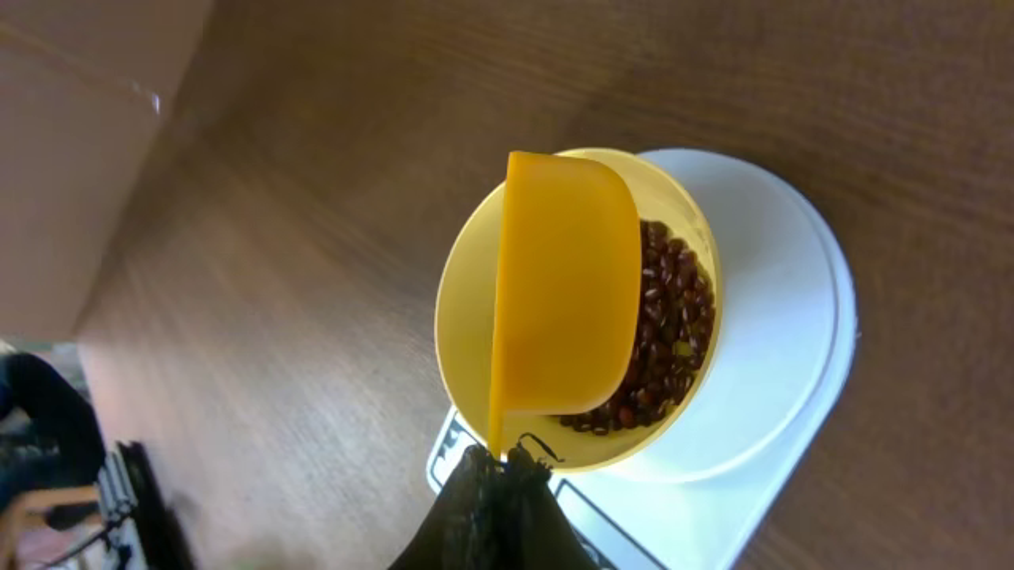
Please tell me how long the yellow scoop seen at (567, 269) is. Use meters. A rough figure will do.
approximately 0.05m

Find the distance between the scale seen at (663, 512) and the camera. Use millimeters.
approximately 209mm

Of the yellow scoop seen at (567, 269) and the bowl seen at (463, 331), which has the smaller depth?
the yellow scoop

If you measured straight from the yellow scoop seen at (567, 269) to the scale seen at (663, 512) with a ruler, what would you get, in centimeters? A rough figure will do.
approximately 15cm

